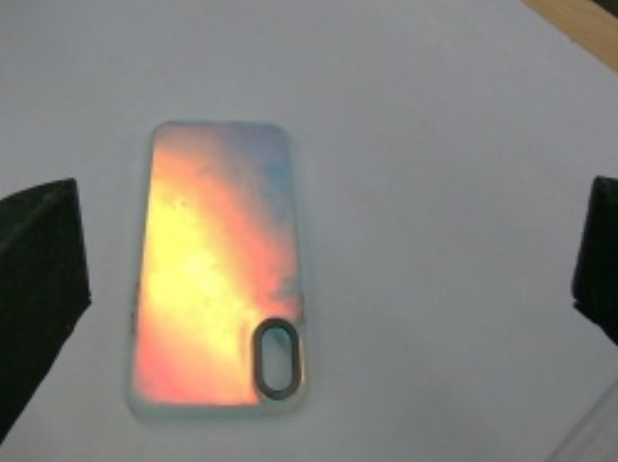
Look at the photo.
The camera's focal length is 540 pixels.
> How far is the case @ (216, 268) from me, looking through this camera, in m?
0.243 m
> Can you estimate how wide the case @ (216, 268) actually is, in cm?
7.1 cm
